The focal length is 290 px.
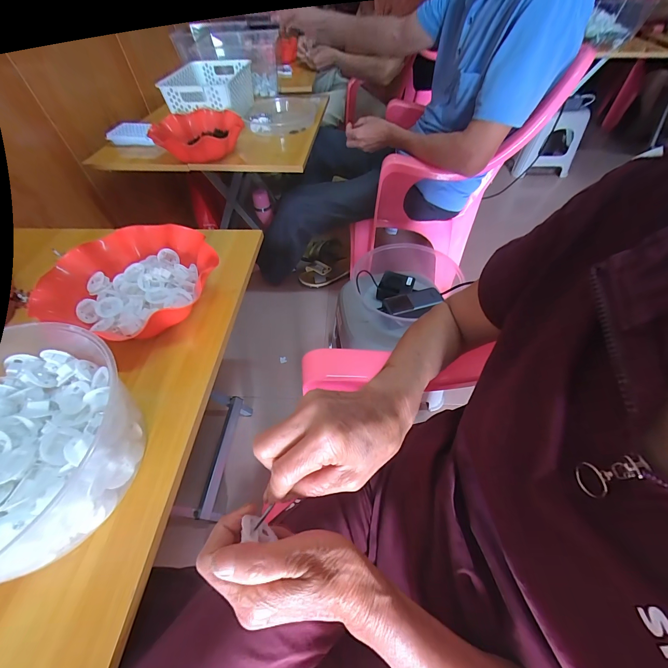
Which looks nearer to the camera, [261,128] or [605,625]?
[605,625]

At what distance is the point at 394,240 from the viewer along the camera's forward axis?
52.30 inches

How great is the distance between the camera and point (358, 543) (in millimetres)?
300

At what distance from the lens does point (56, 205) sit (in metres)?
0.856

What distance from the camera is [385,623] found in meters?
0.186

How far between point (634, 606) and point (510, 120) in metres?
0.789

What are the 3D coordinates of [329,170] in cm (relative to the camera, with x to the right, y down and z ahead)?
(-1.6, -58.0, 104.6)

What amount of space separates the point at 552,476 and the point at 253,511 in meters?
0.202

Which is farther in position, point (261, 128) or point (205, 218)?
point (205, 218)

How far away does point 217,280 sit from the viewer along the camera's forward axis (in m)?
0.458

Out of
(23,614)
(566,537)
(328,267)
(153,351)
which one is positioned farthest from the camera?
(328,267)

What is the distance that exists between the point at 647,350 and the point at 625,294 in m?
0.036

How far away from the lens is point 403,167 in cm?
72.2

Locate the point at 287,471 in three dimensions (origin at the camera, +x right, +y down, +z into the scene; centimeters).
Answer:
(-3.0, 8.9, 19.0)

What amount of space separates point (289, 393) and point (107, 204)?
32.74 inches

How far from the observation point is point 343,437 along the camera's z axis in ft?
0.618

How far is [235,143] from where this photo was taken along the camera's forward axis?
2.589 ft

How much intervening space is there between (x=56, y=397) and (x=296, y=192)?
2.352ft

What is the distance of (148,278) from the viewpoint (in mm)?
423

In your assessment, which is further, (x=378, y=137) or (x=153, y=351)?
(x=378, y=137)

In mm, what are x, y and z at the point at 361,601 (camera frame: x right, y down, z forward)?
(17, 171, 189)

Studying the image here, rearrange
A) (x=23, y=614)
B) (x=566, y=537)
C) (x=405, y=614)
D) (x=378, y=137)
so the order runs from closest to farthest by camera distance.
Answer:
1. (x=566, y=537)
2. (x=405, y=614)
3. (x=23, y=614)
4. (x=378, y=137)

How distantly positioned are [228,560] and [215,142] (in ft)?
2.630
